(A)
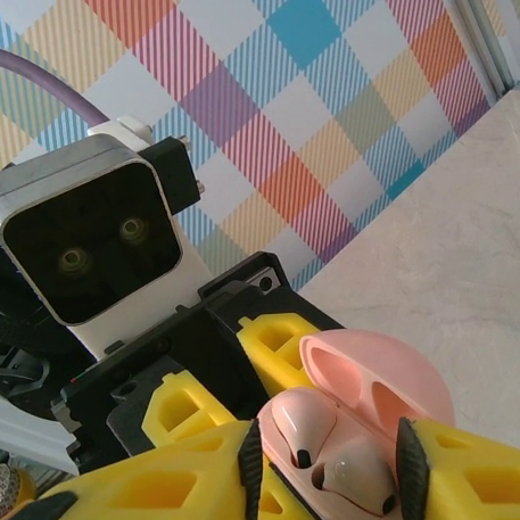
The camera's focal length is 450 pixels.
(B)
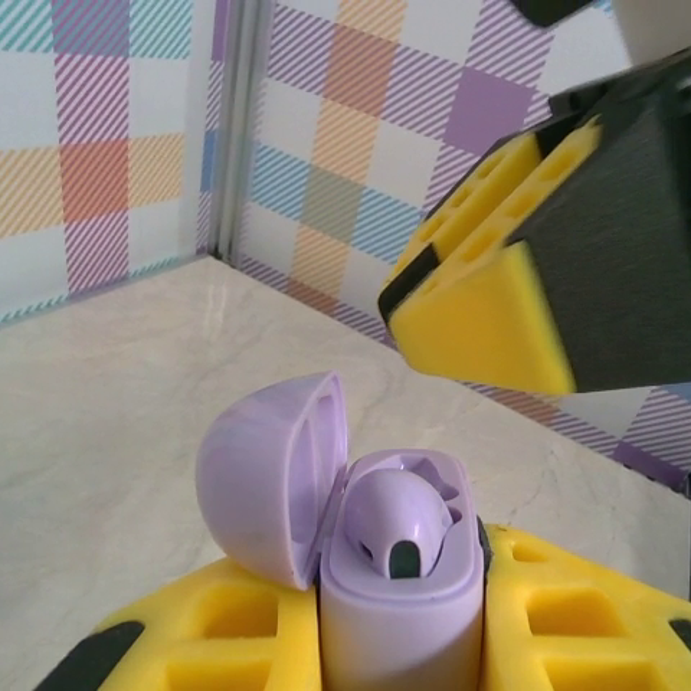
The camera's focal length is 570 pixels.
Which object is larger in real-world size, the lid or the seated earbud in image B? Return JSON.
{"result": "lid"}
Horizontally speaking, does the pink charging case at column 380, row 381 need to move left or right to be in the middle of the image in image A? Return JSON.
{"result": "left"}
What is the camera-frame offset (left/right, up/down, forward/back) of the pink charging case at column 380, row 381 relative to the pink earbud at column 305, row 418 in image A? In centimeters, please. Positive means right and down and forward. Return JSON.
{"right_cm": 1.6, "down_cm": -1.0, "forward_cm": -0.5}
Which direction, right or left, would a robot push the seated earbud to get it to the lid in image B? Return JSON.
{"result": "left"}
